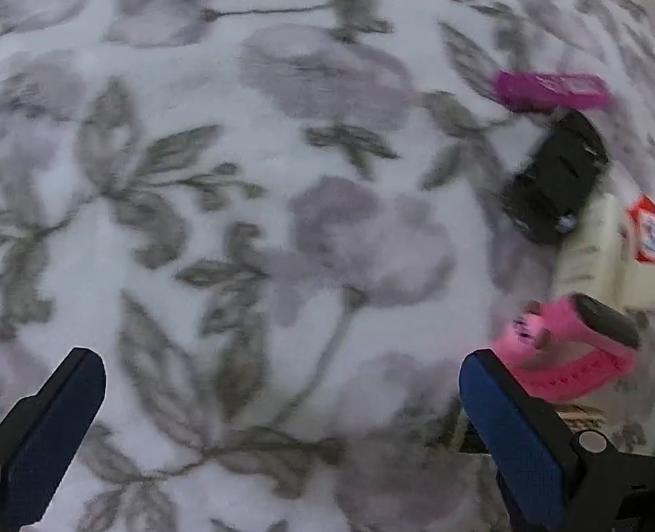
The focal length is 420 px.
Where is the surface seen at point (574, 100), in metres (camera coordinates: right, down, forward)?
(0.132, -0.081, 0.179)

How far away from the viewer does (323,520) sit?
13.8 cm

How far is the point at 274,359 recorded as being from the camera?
0.471 feet

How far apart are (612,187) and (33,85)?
27.8 cm

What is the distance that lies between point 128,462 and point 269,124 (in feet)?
0.46

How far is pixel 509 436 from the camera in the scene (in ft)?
0.28

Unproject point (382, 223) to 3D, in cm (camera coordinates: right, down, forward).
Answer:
(2.1, -1.6, 15.8)

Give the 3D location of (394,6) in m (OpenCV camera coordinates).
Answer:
(0.036, -0.125, 0.175)

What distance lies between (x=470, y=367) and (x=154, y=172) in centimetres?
12.6

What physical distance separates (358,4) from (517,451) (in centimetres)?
19.0

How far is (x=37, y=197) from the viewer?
134 mm

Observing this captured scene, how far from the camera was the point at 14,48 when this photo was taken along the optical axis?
0.14m

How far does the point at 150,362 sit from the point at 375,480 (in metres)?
0.09

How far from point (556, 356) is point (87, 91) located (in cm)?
23.1

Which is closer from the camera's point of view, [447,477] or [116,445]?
[116,445]

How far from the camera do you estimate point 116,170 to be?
141 millimetres

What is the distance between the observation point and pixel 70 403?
0.09 m

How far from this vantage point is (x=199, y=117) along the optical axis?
14.9 cm

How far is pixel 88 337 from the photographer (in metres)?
0.13

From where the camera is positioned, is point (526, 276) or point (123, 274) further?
point (526, 276)

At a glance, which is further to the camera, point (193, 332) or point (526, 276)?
point (526, 276)
